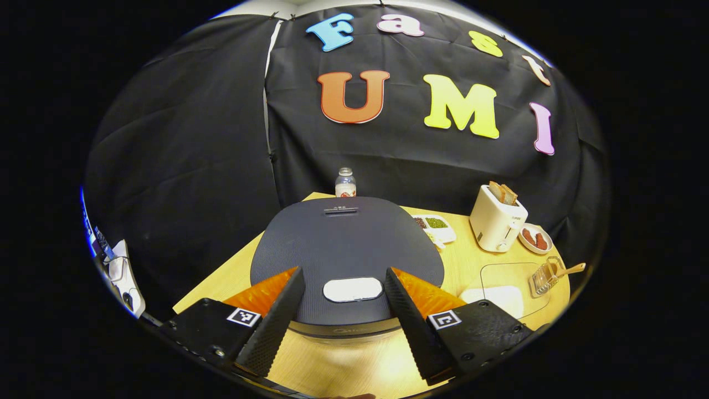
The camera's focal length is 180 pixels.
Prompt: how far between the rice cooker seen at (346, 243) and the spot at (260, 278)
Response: 4.1 inches.

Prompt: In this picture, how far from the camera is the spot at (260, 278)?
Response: 5.5 inches.

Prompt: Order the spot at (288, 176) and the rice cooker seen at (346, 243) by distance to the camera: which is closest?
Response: The rice cooker seen at (346, 243).

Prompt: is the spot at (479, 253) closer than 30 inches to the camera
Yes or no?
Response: Yes.

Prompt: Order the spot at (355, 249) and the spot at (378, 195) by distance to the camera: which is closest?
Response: The spot at (355, 249).

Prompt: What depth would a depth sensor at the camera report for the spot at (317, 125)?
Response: 27.1 inches.

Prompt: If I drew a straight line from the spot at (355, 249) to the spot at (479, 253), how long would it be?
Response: 16.3 inches.

